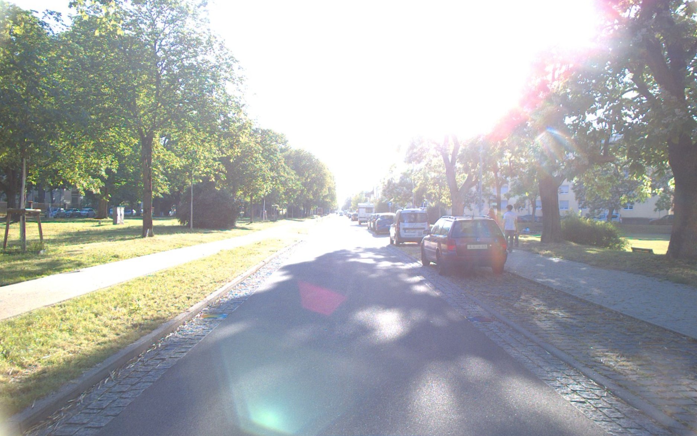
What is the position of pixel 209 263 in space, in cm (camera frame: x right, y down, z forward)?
(-388, 122, 1690)

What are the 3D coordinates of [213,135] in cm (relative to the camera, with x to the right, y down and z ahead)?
(-536, -310, 2383)

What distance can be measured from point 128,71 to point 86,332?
1650cm

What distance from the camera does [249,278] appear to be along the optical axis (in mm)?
14756

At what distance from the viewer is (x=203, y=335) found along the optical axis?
7.85 metres

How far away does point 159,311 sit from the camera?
9355mm

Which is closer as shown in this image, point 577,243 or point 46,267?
point 46,267

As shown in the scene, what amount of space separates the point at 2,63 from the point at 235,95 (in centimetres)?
1301

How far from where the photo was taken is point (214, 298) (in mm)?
10761

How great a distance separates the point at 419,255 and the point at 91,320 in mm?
15284

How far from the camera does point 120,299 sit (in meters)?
9.96

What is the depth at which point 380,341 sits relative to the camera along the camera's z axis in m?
7.44

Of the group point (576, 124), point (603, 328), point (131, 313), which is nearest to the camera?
point (603, 328)

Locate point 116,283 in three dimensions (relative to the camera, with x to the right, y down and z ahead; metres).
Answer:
(-4.51, 1.21, 11.77)

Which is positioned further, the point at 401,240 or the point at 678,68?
the point at 401,240

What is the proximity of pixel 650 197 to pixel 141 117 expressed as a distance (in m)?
21.1

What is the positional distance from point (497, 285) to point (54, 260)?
422 inches

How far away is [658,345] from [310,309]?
5.10 meters

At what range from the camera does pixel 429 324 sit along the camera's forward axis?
8.70 metres

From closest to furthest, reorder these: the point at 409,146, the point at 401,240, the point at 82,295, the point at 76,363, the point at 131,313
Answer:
the point at 76,363
the point at 131,313
the point at 82,295
the point at 401,240
the point at 409,146

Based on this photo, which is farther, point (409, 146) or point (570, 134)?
point (409, 146)

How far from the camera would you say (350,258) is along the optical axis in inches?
808

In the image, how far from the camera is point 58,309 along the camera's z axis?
871cm
